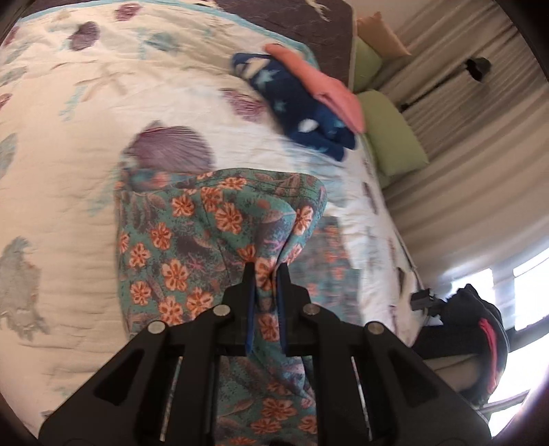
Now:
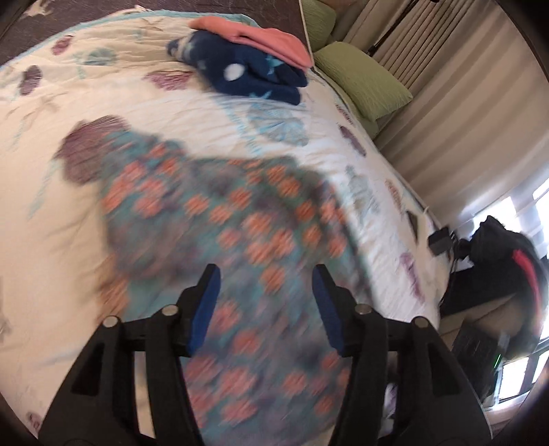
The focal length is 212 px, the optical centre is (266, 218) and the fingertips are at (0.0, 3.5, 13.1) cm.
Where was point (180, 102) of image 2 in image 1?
[256, 137]
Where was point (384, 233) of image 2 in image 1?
[382, 286]
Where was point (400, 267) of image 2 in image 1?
[387, 315]
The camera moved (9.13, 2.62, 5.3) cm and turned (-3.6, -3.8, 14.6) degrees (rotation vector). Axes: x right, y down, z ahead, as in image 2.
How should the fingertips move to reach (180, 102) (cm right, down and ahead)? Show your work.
In image 1: (256, 137)
Lens distortion: too large to triangulate
Estimated depth ~ 24.4 cm
Right of the camera ~ -11.9 cm
Down from the camera ~ -16.1 cm
From the fingertips = (right, down, depth) - fingertips = (-11.9, -16.1, 24.4) - (0.0, 3.5, 13.1) = (-11.9, -19.6, 11.3) cm
Would closing now pinch that exact spot? no
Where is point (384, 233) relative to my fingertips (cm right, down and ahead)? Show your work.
In image 1: (382, 286)
Lens distortion: too large to triangulate
Estimated depth ~ 27.5 cm
Right of the camera ~ 17.4 cm
Down from the camera ~ 2.2 cm
From the fingertips = (right, down, depth) - fingertips = (17.4, 2.2, 27.5) - (0.0, 3.5, 13.1) = (17.4, -1.3, 14.4) cm
Would closing now pinch that exact spot? no
